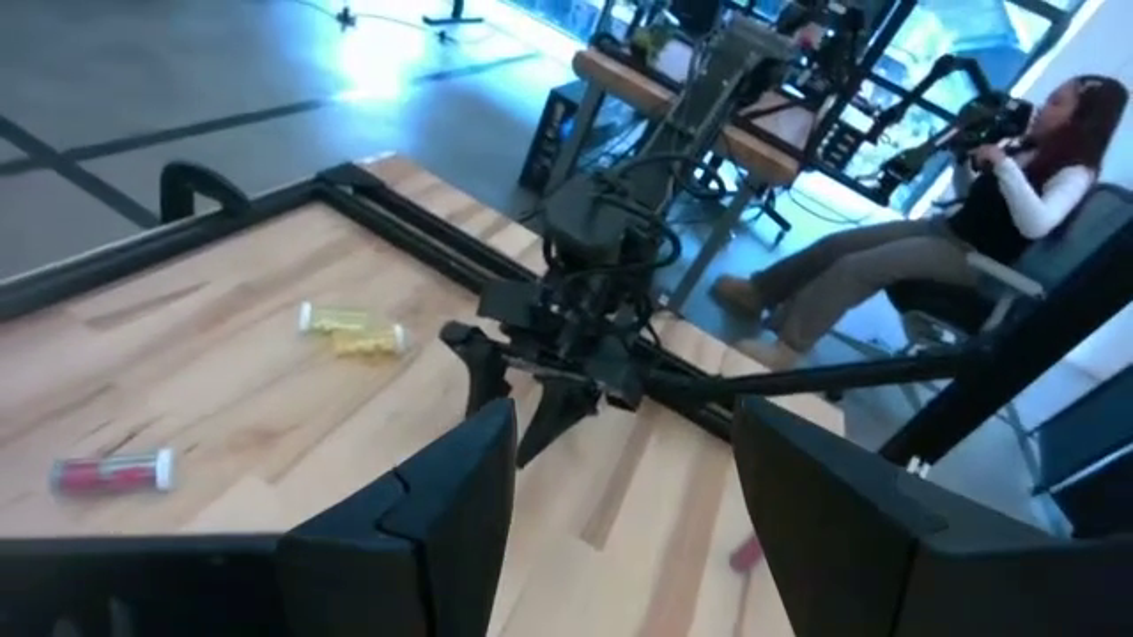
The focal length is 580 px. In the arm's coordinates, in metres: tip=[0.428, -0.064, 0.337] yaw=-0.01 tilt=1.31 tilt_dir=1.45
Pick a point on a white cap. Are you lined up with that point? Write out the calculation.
White cap: at (163, 466)
Where the gripper would land if lowered straight down: below the picture
Error right in the picture ≈ -0.177 m
Error up in the picture ≈ 0.176 m
Picture right, in the arm's axes = (cos(yaw), sin(yaw)) = (cos(-0.01), sin(-0.01)) = (1.000, -0.010)
Picture up, in the arm's axes = (-sin(yaw), cos(yaw)) = (0.010, 1.000)
Move = error right × picture right + error up × picture up = -0.177 × (1.000, -0.010) + 0.176 × (0.010, 1.000) = (-0.175, 0.178) m
New position = tip + move = (0.428, -0.064) + (-0.175, 0.178) = (0.253, 0.114) m
Length of the move = √((-0.175)² + 0.178²) = 0.250 m
Lined up (within 0.02 m)? 0.250 ≥ 0.02, so no
